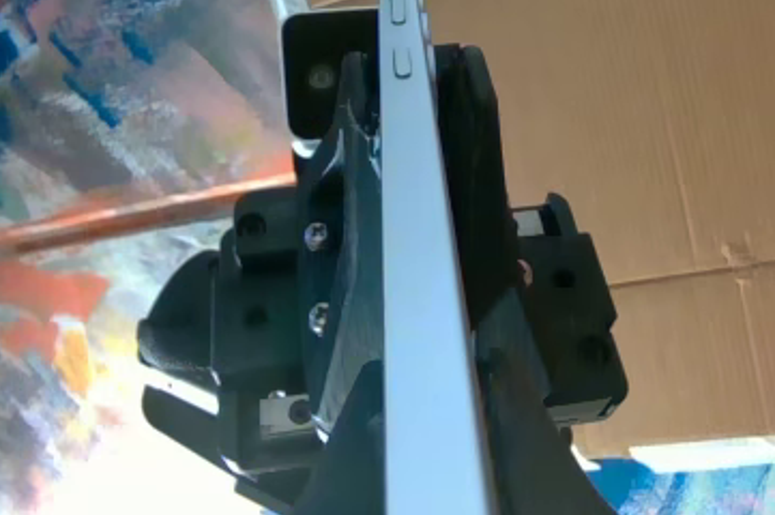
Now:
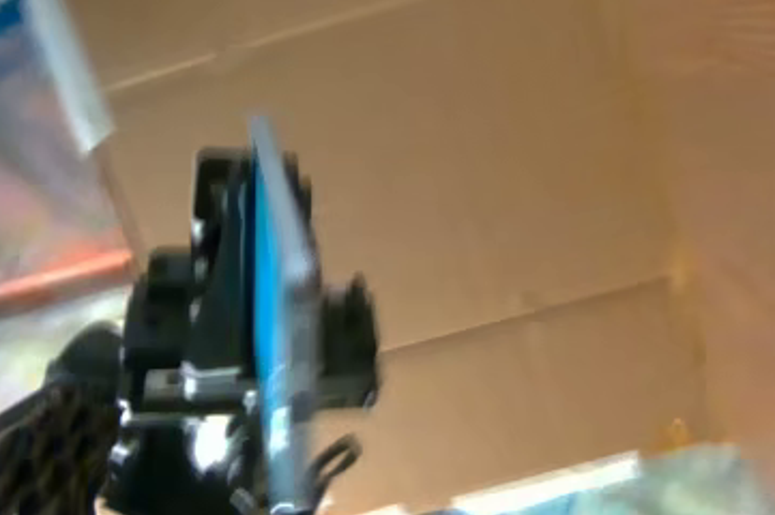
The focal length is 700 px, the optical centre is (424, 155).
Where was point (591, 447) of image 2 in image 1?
out of view
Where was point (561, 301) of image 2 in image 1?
out of view
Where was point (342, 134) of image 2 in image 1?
[548, 59]
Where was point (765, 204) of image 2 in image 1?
out of view
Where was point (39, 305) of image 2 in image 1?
hidden
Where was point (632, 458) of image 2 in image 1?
out of view
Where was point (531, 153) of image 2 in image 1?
[759, 90]
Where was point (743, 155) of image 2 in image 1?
out of view
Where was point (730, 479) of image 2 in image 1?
out of view
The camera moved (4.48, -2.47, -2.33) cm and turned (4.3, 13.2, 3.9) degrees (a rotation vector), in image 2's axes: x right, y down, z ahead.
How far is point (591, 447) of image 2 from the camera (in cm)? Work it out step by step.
In image 1: out of view, so can't triangulate
Estimated depth ~ 82.8 cm
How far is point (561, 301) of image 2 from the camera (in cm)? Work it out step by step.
In image 1: out of view, so can't triangulate
Estimated depth ~ 79.9 cm
